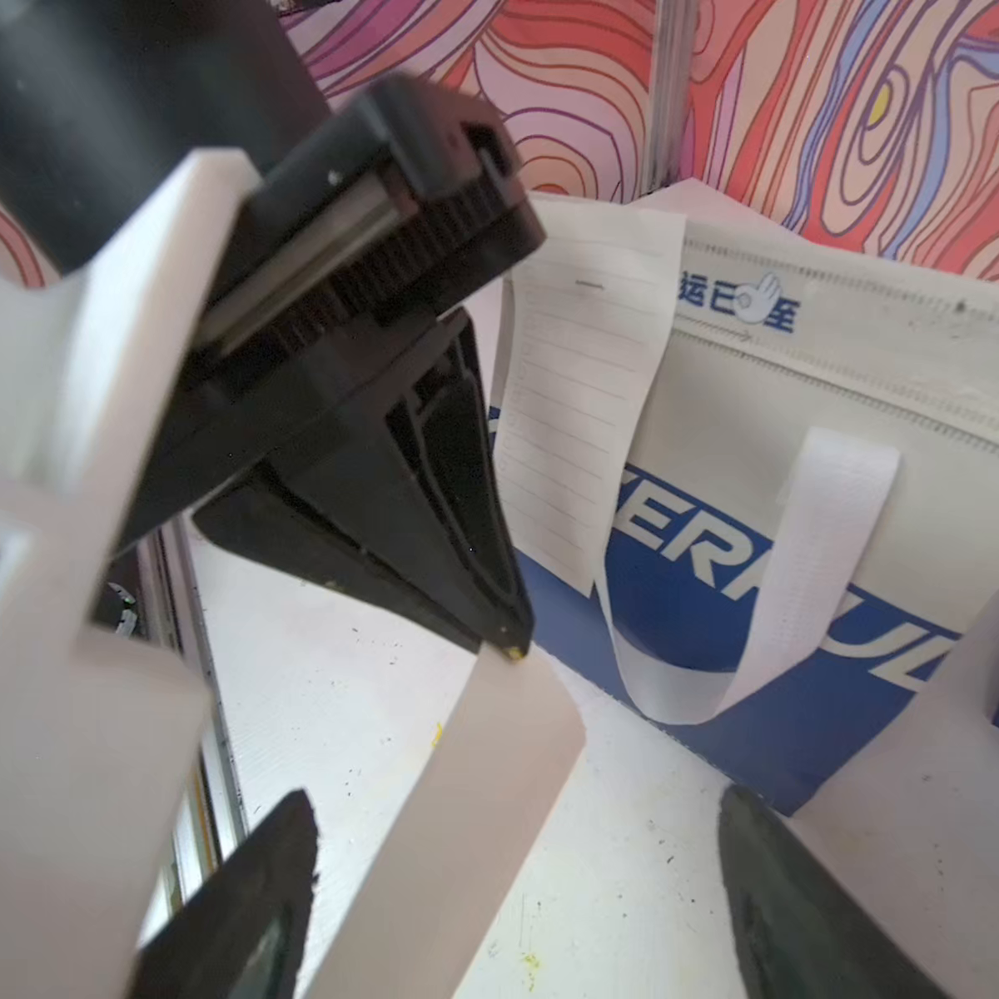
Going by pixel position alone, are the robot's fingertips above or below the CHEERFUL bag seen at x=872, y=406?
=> below
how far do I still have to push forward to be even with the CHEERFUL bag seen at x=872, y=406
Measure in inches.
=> 4.2 inches
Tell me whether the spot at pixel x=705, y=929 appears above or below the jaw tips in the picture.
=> below
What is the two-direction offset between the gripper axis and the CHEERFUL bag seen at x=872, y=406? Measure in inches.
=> 4.3 inches to the right, 1.3 inches up
